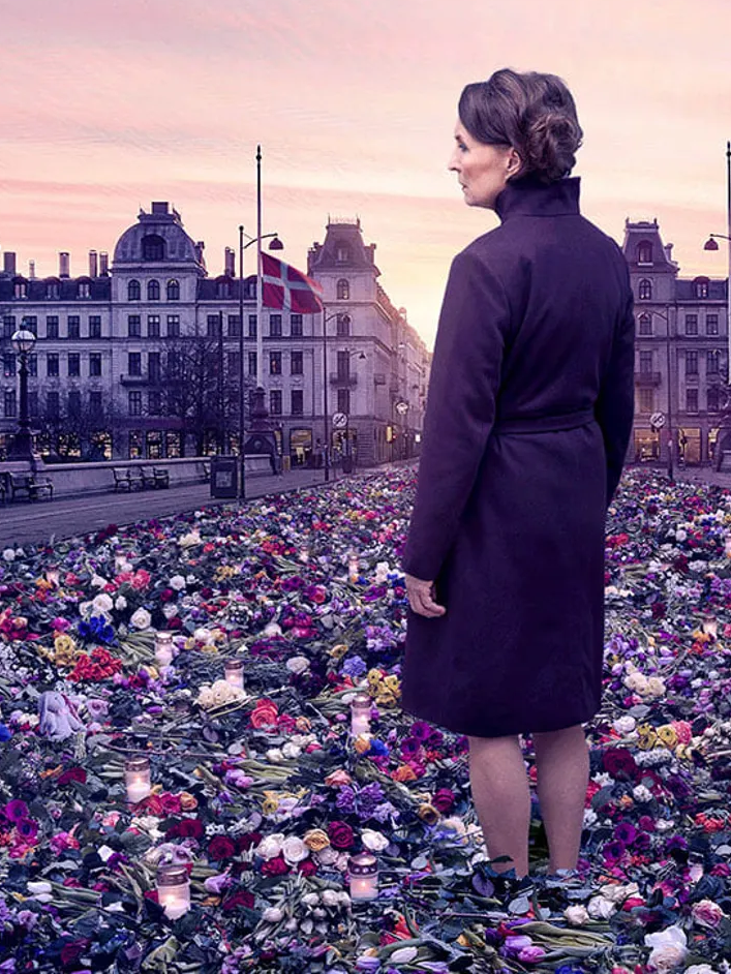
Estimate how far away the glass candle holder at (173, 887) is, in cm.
303.9
